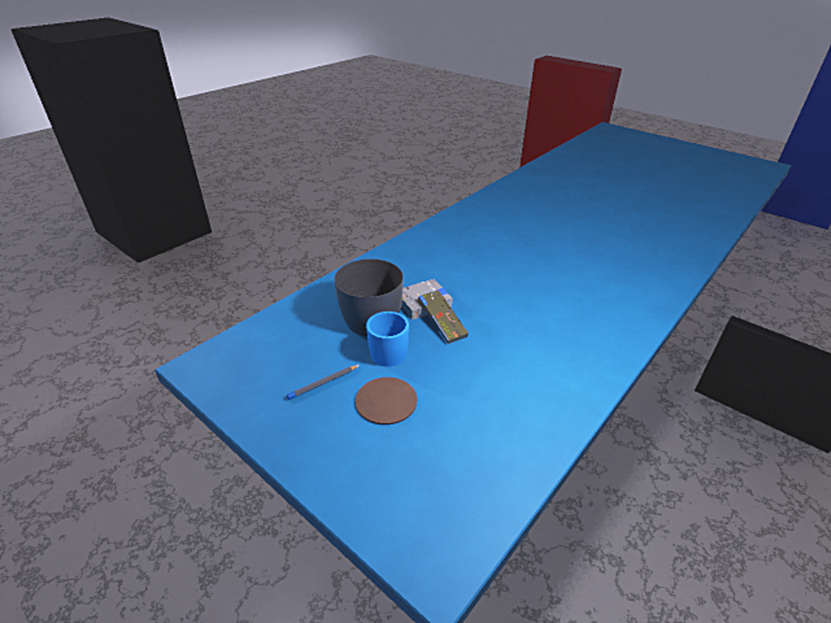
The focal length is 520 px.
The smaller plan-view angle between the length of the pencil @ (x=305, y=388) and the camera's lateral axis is 35 degrees.
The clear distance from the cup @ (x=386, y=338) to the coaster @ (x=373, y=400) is 1 inch.
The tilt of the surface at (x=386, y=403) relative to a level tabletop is 0 degrees.
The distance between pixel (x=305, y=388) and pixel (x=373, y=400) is 4 inches.
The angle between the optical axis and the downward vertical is 52 degrees.
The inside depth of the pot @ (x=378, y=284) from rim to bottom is 3 inches.
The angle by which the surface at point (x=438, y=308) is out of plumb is 76 degrees.
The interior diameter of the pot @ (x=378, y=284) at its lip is 4 inches.
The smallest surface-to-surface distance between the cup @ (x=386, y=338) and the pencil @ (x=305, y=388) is 1 inch.
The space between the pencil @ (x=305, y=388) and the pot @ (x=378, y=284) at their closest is 3 inches.
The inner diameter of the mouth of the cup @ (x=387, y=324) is 2 inches.
